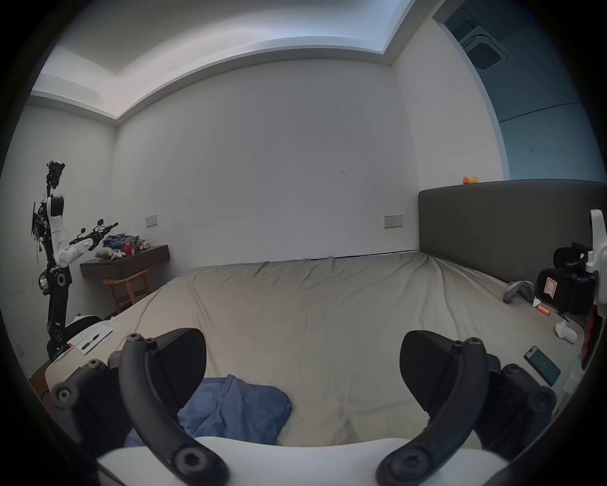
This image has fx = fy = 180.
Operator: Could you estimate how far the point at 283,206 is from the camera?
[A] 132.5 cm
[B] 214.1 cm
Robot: [A] 132.5 cm
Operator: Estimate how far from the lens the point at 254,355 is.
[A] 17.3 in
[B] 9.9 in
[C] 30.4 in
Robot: [A] 17.3 in
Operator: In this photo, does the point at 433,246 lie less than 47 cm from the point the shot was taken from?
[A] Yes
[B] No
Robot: [B] No
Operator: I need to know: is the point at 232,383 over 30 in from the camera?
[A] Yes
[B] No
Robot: [B] No
